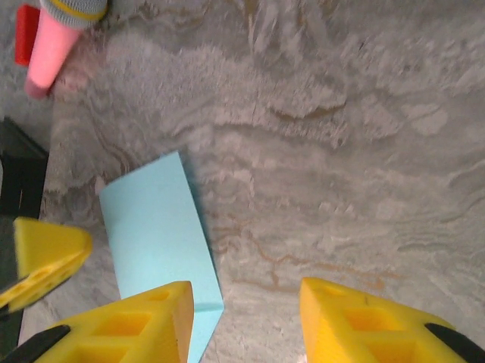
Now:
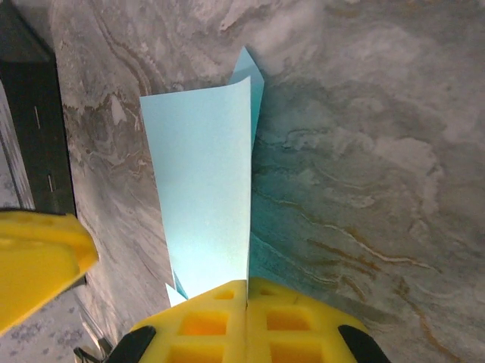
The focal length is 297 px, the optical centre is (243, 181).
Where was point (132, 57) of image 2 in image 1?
[119, 151]
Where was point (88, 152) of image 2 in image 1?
[62, 223]
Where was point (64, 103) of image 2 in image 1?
[46, 189]
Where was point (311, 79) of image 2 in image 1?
[210, 152]
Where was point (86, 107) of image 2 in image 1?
[70, 188]
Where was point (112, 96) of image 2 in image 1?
[97, 176]
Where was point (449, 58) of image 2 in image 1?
[249, 141]
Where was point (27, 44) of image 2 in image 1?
[26, 147]
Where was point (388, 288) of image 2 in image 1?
[246, 237]
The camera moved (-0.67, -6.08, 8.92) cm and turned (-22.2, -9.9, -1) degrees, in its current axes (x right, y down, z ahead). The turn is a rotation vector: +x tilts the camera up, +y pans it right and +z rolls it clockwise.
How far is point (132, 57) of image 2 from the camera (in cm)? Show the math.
In image 1: (119, 151)
Lens distortion: small
Corrected for the turn = (119, 151) rotated by (22.2, 9.9, 1) degrees = (167, 27)
Shift in x = 167 − 132 = 35 px
Pixels from centre = 167 − 243 = -76 px
Depth = (focal length × move right − pixels from centre × move ahead) ÷ shift = (297 × (-0.67) − (-76) × 8.92) ÷ 35 = (-198.99 − (-677.92)) ÷ 35 = 478.93 ÷ 35 = 13.7 cm
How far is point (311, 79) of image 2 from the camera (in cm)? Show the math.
In image 1: (210, 152)
Lens distortion: small
Corrected for the turn = (210, 152) rotated by (22.2, 9.9, 1) degrees = (263, 25)
Shift in y = 25 − 79 = -54 px
Pixels from centre = 25 − 181 = -156 px
Depth = (focal length × move down − pixels from centre × move ahead) ÷ shift = (297 × (-6.08) − (-156) × 8.92) ÷ (-54) = (-1805.76 − (-1391.52)) ÷ (-54) = -414.24 ÷ (-54) = 7.7 cm
